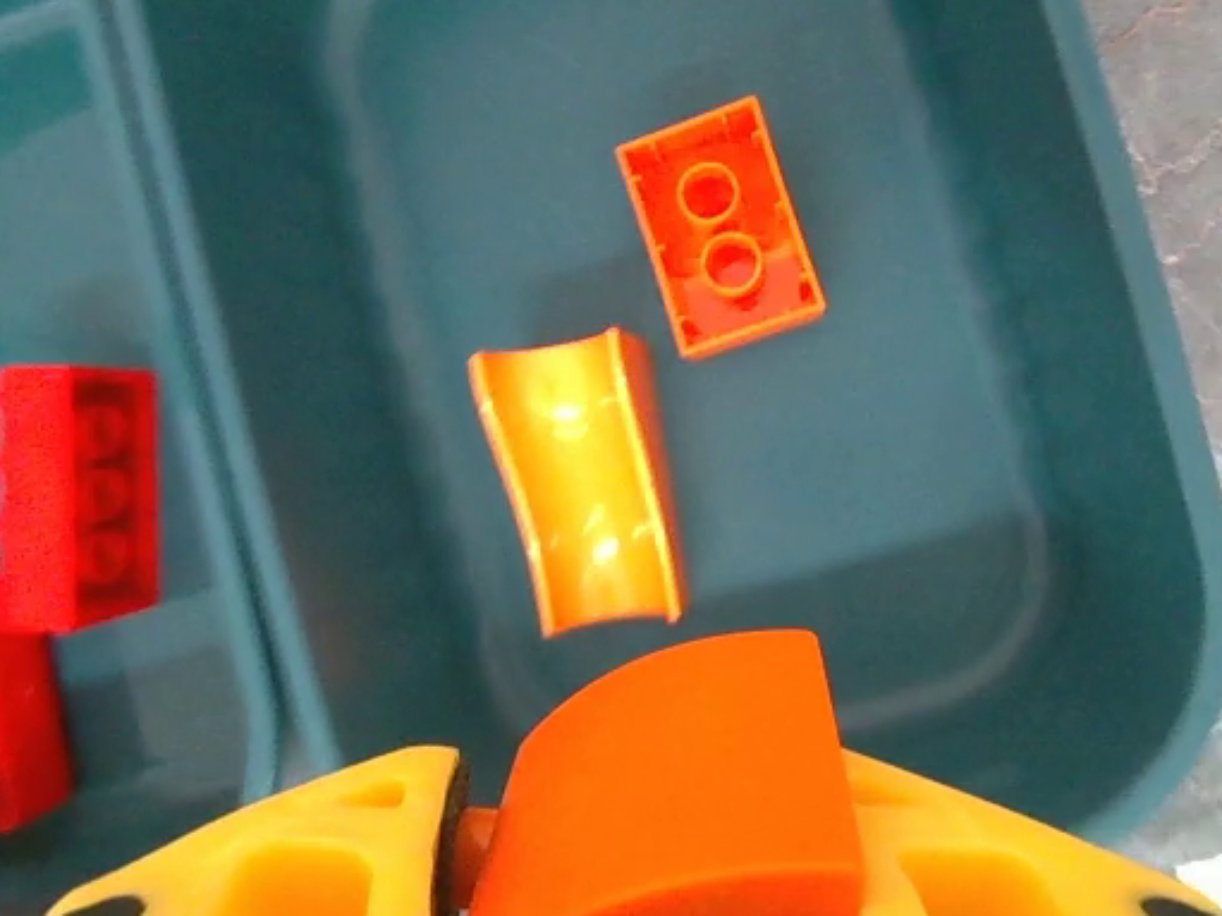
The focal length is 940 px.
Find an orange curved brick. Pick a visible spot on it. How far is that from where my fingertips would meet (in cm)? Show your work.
Where the fingertips would meet: pixel (640, 793), depth ~ 9.3 cm
Orange curved brick: pixel (570, 412), depth ~ 19.8 cm
Ahead = object depth - fingertip depth = 19.8 - 9.3 = 10.5 cm
Right of the fingertips ~ -1.4 cm
Down from the fingertips ~ -4.1 cm
Straight-line distance = sqrt(ahead**2 + right**2 + down**2) = sqrt(10.5**2 + (-1.4)**2 + (-4.1)**2) = 11.4 cm
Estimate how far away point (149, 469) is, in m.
0.246
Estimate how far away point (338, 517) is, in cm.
19.5
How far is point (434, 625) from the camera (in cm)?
21.8
